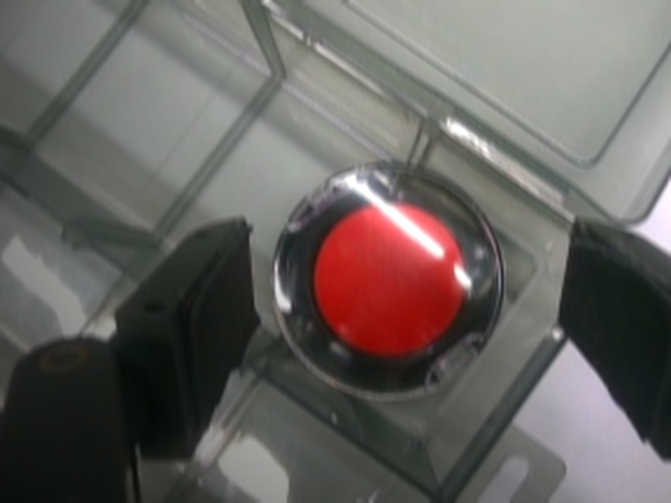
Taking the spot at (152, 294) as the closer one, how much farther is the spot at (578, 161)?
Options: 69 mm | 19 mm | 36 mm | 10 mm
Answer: 69 mm
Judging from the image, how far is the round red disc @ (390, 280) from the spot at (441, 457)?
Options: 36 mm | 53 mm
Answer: 53 mm
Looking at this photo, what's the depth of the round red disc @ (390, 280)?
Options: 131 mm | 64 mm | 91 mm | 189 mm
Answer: 131 mm
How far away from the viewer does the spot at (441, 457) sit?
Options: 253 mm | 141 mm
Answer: 141 mm
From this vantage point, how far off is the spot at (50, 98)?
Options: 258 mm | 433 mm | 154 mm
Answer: 154 mm
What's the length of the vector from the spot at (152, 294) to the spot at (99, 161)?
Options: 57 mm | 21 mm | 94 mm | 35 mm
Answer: 94 mm
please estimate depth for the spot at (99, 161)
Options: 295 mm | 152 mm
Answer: 152 mm
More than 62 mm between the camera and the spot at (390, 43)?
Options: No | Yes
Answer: Yes
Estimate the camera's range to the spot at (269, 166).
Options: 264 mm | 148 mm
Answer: 148 mm
